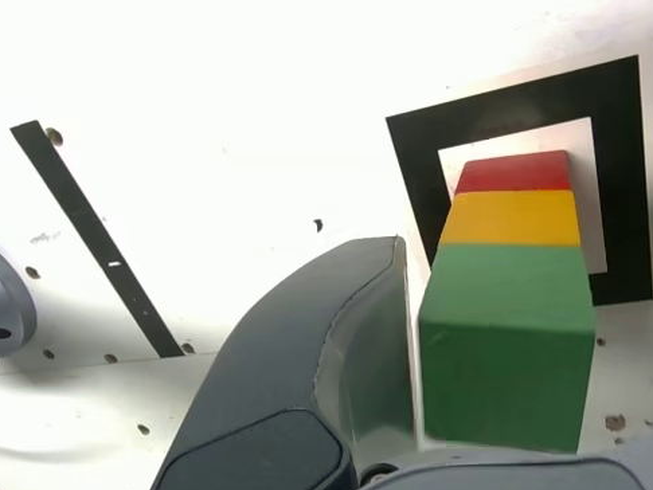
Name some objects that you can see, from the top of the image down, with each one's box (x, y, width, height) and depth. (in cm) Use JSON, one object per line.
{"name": "red block", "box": [455, 150, 115, 45], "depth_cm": 19.5}
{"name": "yellow block", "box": [441, 191, 139, 55], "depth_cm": 15.8}

